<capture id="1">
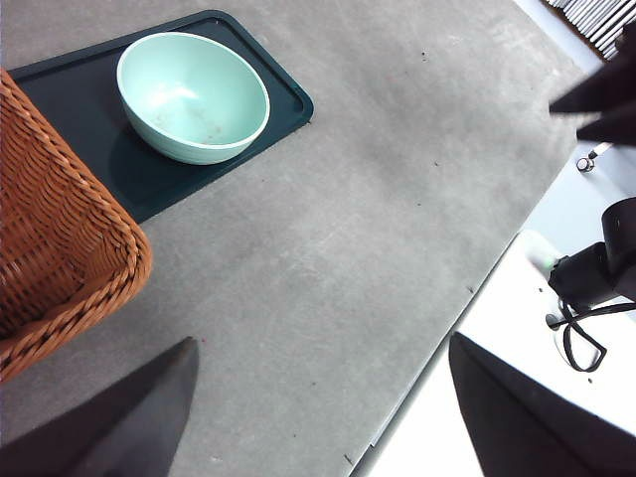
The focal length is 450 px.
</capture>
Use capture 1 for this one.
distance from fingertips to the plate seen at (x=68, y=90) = 37 centimeters.
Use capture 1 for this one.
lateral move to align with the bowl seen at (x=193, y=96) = Left: 13 centimeters.
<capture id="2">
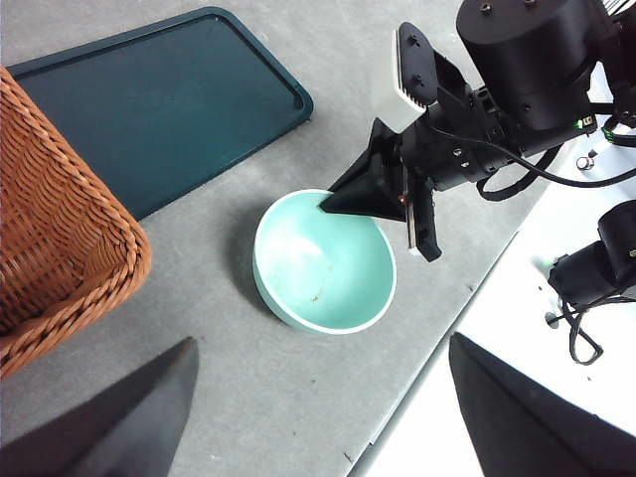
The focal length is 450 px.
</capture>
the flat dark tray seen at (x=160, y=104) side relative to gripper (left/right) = Left.
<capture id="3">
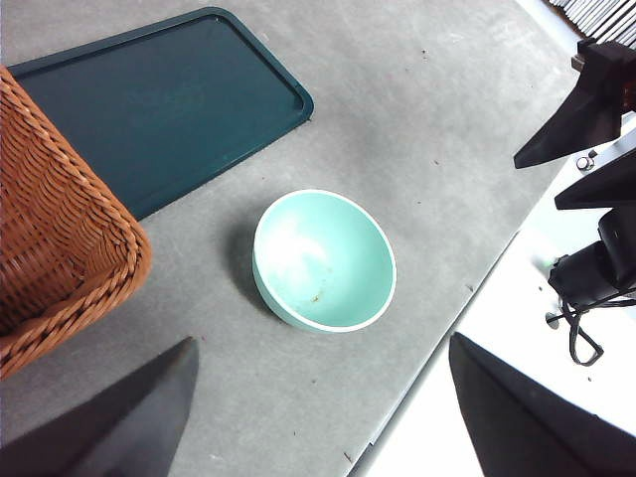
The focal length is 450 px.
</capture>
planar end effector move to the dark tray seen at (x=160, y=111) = Left: 15 centimeters and up: 4 centimeters.
